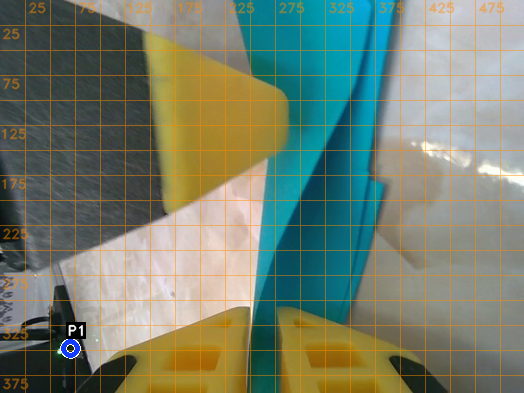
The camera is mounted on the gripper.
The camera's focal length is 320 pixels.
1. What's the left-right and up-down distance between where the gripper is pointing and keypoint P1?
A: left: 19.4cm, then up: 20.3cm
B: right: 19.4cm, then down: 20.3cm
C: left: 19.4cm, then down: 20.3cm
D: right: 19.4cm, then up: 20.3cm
C
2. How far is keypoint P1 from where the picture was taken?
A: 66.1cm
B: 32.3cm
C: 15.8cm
B
